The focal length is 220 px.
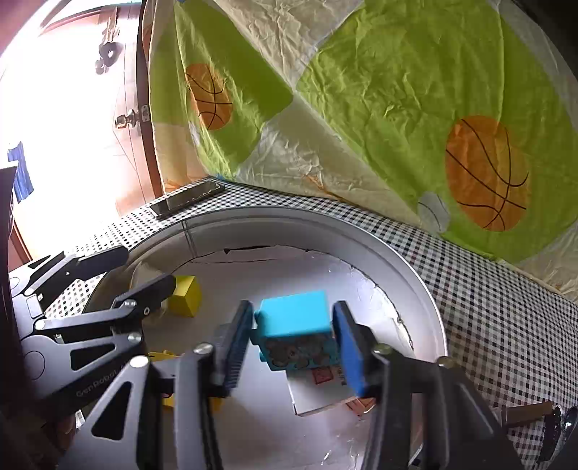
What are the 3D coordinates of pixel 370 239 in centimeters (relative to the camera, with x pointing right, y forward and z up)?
(7.2, 19.3, 0.8)

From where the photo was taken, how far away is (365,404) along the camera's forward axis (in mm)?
114

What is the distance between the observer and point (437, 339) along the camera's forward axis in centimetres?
11.1

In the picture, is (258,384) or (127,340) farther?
(258,384)

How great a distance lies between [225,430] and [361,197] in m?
0.366

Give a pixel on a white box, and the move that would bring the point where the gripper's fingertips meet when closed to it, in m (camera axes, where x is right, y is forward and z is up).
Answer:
(314, 391), offset (0.012, -0.026, -0.041)

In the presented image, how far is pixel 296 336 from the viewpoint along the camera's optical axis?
0.309 feet

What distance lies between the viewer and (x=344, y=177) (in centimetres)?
35.0

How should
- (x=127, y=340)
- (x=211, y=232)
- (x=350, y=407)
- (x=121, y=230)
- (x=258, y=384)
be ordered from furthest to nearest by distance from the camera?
(x=121, y=230) > (x=211, y=232) > (x=258, y=384) > (x=350, y=407) > (x=127, y=340)

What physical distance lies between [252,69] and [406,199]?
35.1 cm

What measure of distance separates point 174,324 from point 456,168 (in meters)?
0.381

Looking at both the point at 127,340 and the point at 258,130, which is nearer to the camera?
the point at 127,340

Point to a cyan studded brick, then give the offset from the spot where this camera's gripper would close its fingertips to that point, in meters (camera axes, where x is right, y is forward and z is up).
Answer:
[293, 320], offset (0.000, -0.030, 0.004)

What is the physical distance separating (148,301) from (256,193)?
34.4cm

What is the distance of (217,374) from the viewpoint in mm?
63

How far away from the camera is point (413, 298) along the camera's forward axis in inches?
6.08

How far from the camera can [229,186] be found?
46.1 centimetres

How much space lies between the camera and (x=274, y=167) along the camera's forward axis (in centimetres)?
40.0

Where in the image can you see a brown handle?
(524,412)

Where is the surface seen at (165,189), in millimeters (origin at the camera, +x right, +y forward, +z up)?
(-367, 554, 171)
